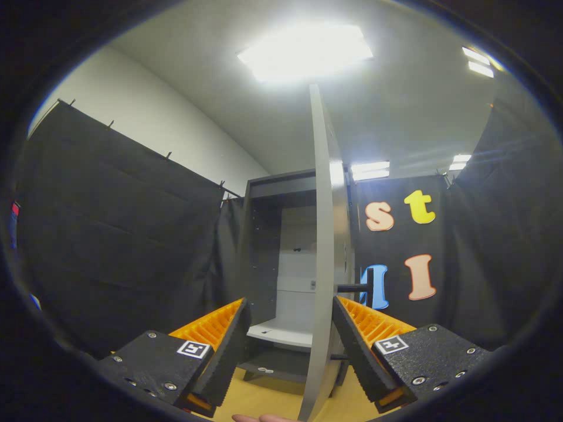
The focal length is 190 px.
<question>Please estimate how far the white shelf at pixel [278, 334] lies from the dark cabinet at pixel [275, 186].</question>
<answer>24.3 inches.</answer>
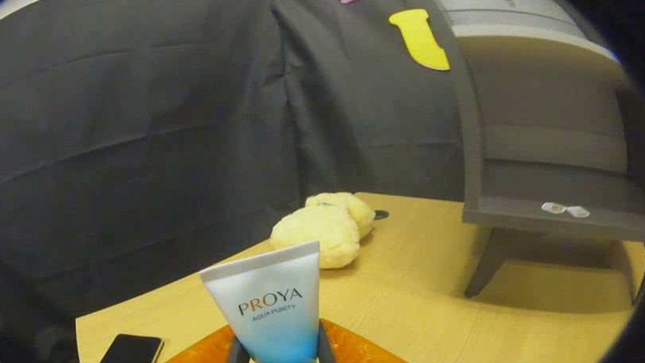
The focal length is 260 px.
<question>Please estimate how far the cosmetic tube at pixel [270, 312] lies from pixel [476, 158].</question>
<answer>8.3 inches.</answer>
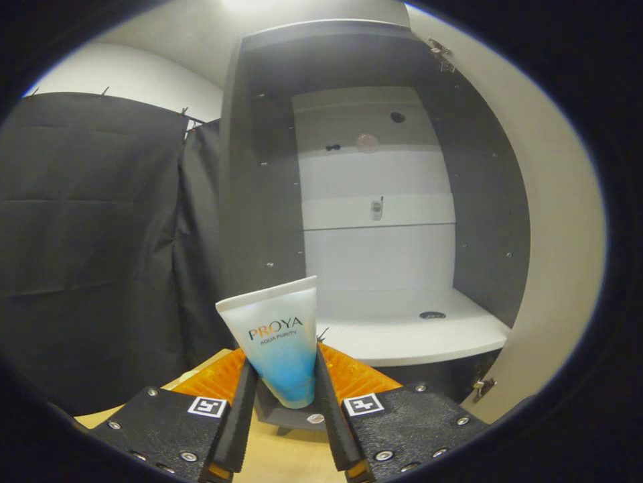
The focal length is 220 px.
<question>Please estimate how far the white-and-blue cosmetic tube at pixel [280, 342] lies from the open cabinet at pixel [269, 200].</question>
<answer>10.7 inches.</answer>
